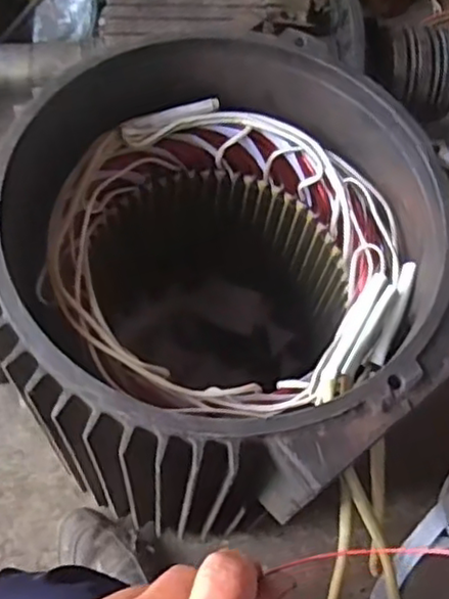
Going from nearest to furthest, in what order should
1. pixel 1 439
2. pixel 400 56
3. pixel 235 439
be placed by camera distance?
pixel 235 439 < pixel 1 439 < pixel 400 56

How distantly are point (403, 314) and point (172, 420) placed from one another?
0.750ft

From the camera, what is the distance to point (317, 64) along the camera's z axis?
59.8cm

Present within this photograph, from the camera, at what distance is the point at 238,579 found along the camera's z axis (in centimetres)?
26.1

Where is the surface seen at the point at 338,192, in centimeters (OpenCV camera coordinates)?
(10.1, -9.4, 61.6)

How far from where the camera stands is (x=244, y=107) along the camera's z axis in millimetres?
640

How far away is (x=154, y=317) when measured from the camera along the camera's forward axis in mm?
907

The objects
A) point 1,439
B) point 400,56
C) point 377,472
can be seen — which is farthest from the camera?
point 400,56

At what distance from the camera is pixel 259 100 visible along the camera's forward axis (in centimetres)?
63.6

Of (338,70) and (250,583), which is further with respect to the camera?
(338,70)

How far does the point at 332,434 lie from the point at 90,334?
0.642 feet

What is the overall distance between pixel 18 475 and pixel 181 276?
327 millimetres

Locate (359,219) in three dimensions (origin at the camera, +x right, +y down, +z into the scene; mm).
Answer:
(119, -70, 612)

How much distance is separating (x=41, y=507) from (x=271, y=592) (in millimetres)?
625

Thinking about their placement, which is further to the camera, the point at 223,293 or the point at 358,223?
the point at 223,293

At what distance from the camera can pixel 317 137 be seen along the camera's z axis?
634 mm

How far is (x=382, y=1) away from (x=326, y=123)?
31.08 inches

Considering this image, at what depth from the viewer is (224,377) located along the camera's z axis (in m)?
0.933

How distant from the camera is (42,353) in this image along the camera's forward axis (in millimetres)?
451

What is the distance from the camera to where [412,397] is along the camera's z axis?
1.528 feet

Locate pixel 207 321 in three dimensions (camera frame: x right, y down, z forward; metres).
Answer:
(-0.023, 0.030, 0.901)

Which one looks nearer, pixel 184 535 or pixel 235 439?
pixel 235 439

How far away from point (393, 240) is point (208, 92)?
0.213 metres
